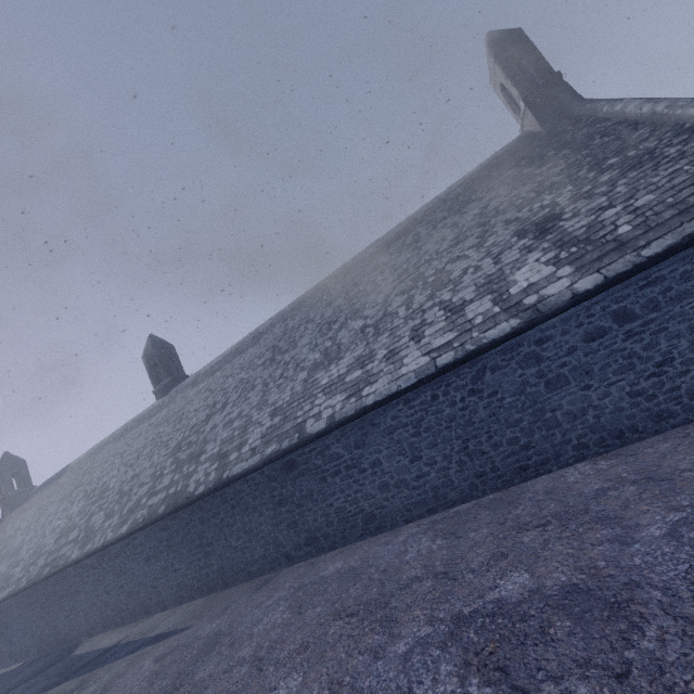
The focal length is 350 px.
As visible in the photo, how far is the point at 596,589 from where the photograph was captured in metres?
3.68

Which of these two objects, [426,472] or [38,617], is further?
[38,617]

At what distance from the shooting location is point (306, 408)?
10.0 metres

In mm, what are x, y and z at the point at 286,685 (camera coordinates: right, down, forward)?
(-816, 4593, 4703)

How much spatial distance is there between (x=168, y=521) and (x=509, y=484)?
1062 centimetres

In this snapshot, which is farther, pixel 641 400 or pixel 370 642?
pixel 641 400

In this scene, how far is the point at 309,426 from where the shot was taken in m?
9.33

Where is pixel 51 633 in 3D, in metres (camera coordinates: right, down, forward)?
(-12.25, 11.89, 14.39)

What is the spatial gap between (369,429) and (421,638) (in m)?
4.57

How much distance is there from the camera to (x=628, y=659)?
9.34 feet

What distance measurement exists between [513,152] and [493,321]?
8.35 m

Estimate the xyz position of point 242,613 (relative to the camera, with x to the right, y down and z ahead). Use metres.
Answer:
(-2.41, 6.14, 8.01)

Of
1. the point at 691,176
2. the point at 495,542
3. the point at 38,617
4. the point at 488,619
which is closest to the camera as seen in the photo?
the point at 488,619

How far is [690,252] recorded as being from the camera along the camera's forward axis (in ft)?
20.1

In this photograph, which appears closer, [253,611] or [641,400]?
[641,400]

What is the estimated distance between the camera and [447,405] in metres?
7.81

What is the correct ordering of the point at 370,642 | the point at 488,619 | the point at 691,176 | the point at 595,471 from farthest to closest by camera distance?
the point at 691,176, the point at 595,471, the point at 370,642, the point at 488,619

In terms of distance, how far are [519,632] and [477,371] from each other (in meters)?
4.73

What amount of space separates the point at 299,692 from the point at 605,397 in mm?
6883

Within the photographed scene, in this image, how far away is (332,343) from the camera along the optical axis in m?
11.6

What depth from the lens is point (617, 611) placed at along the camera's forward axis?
131 inches

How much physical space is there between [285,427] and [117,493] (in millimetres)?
10594

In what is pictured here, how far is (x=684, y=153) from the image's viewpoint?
724 cm
